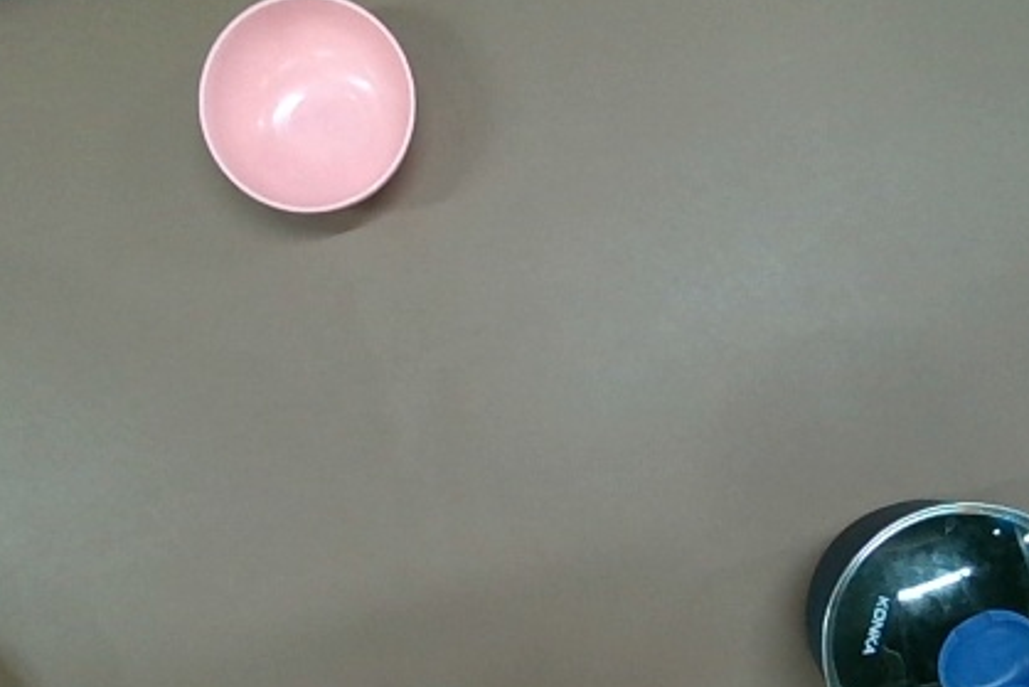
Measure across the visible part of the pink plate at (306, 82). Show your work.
Real size ~ 13.5 cm
Edge pixels: (200, 102), (414, 102)
Size in the image = 414 - 200 = 214 px
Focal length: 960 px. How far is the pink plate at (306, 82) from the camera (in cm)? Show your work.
Depth = focal length * real size / size in the image = 960 * 13.5 / 214 = 60.6 cm
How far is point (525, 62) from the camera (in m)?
0.630
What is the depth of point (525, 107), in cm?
63.2
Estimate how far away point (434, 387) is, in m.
0.652
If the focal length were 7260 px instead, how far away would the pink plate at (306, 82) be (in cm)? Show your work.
Depth = focal length * real size / size in the image = 7260 * 13.5 / 214 = 458.0 cm
